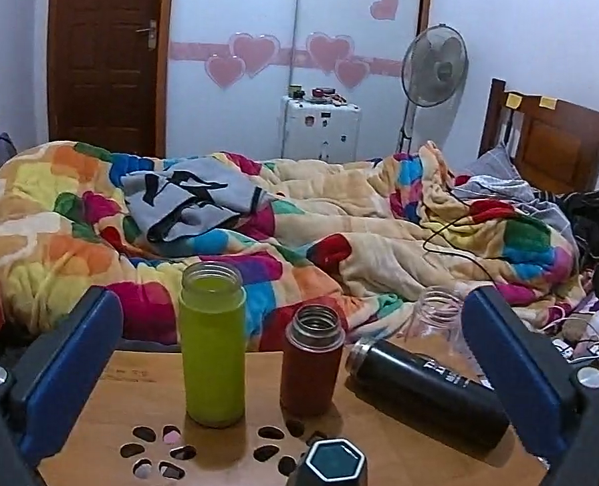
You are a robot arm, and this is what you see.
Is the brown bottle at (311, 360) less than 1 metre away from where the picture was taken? yep
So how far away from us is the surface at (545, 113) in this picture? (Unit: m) Maybe 1.387 metres.
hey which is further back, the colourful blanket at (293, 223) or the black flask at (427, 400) the colourful blanket
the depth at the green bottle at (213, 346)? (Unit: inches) I'd estimate 14.2 inches.
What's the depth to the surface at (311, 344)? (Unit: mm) Estimated at 393 millimetres.
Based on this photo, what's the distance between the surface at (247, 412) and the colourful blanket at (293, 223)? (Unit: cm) Close to 59.1 centimetres.
